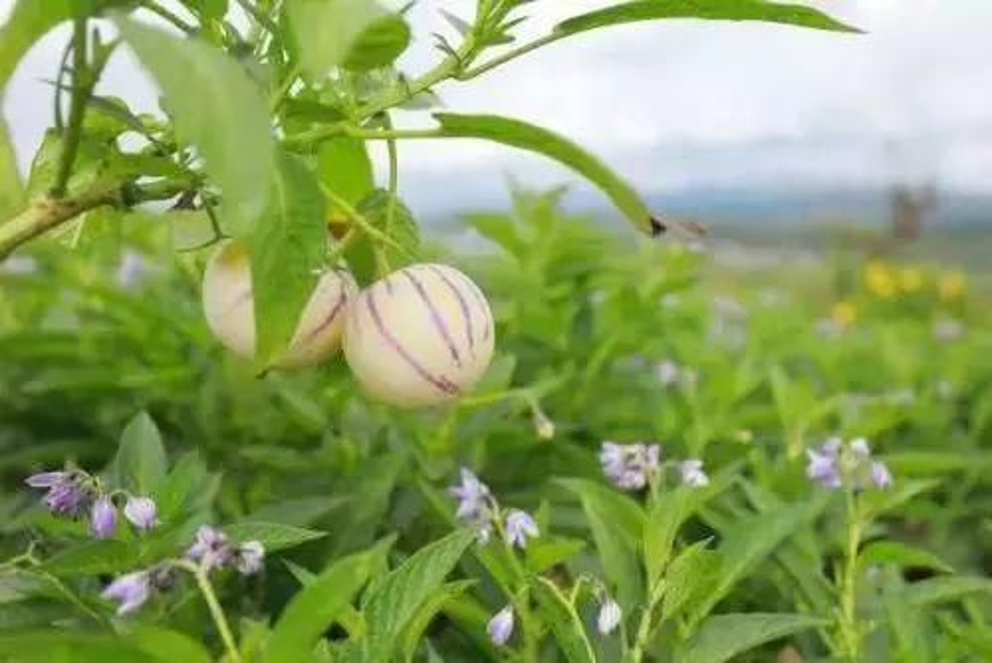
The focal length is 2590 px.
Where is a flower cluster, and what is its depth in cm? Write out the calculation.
Pixel: (197, 552)
Endpoints: (102, 596), (260, 542)
Apparent size = √((260 - 102)² + (596 - 542)²) = 167 px
Physical size ≈ 8.2 cm
Distance = focal length · physical size / apparent size = 2590 · 8.2 / 167 = 127.2 cm
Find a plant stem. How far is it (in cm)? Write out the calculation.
Pixel: (76, 106)
Endpoints: (60, 197), (84, 16)
Apparent size = √((84 - 60)² + (197 - 16)²) = 183 px
Physical size ≈ 8.3 cm
Distance = focal length · physical size / apparent size = 2590 · 8.3 / 183 = 117.5 cm
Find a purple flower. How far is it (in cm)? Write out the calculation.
Pixel: (629, 463)
Endpoints: (600, 463), (657, 465)
Apparent size = √((657 - 600)² + (465 - 463)²) = 57 px
Physical size ≈ 3.8 cm
Distance = focal length · physical size / apparent size = 2590 · 3.8 / 57 = 172.7 cm
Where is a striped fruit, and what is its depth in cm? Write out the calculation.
Pixel: (241, 310)
Endpoints: (203, 288), (340, 330)
Apparent size = √((340 - 203)² + (330 - 288)²) = 143 px
Physical size ≈ 7.4 cm
Distance = focal length · physical size / apparent size = 2590 · 7.4 / 143 = 134.0 cm
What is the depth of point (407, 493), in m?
1.90
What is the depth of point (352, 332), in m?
1.34
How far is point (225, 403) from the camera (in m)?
2.29
